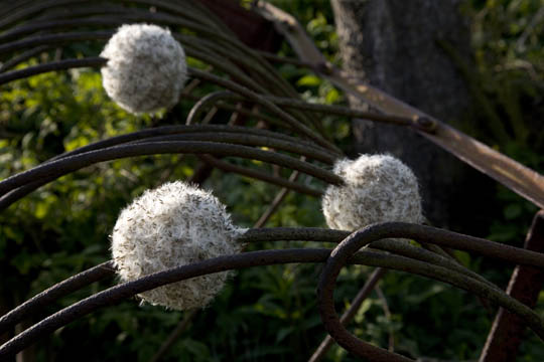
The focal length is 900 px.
Query: Can I get the width of the white seed pod ball at (174, 241)?
[a] 2.1 centimeters
[b] 4.4 centimeters
[c] 19.2 centimeters
[d] 9.2 centimeters
Result: d
Query: Depth estimate for the white seed pod ball at (174, 241), please.
[a] 36.3 centimeters
[b] 65.4 centimeters
Result: b
